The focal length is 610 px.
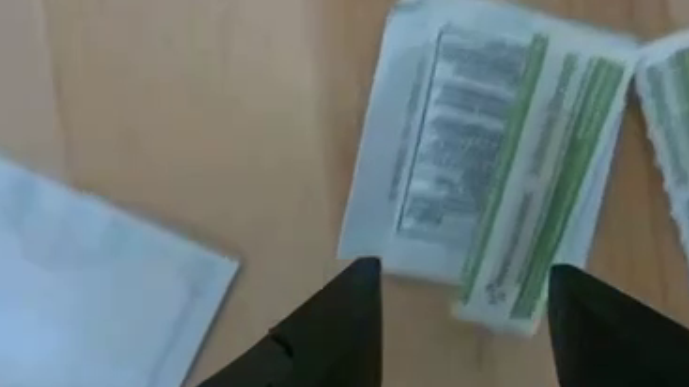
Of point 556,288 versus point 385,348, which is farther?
point 385,348

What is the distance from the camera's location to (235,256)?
118 mm

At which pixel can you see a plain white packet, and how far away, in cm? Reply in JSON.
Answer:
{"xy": [0, 280], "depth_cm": 11.5}

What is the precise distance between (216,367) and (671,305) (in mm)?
95

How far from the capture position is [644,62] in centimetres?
11.9

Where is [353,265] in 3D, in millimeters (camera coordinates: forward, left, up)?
(103, -2, -12)

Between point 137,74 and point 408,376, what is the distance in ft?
0.252

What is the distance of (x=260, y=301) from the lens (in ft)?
0.388

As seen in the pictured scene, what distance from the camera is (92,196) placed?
0.379ft

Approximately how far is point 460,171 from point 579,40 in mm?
37

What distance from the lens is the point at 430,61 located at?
118mm

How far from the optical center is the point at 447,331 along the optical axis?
12.1 cm

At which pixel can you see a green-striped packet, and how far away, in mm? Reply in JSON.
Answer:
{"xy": [537, 185], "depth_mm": 120}

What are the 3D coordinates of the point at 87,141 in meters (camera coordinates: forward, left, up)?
(0.115, 0.046, 0.009)

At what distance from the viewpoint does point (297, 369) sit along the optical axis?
0.069 meters

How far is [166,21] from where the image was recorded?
115 mm

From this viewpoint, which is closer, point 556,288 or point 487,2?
point 556,288
